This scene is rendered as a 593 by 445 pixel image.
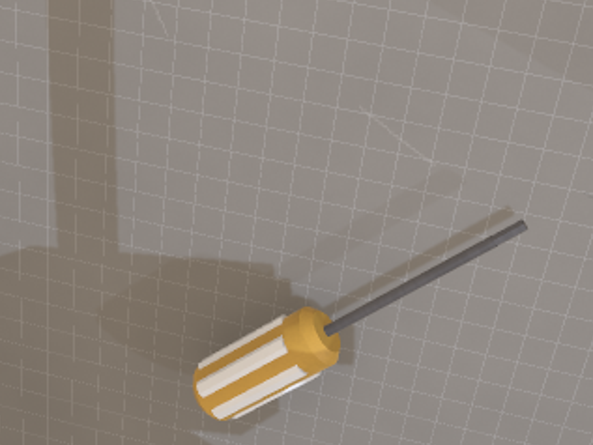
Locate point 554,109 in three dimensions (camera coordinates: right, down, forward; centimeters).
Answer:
(7.1, -3.1, 21.5)

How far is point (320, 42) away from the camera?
22.3 cm

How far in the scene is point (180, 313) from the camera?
269 millimetres

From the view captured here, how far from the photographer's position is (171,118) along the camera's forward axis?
24.2 centimetres

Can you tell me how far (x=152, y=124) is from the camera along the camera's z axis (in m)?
0.244

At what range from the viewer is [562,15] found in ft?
0.675

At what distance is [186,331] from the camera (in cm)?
27.2

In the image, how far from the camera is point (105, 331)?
279 millimetres

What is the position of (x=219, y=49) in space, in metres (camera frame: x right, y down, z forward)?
(-0.022, -0.050, 0.230)

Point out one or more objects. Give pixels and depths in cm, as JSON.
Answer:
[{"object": "screwdriver", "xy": [300, 344], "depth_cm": 23.9}]

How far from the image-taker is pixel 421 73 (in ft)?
0.721
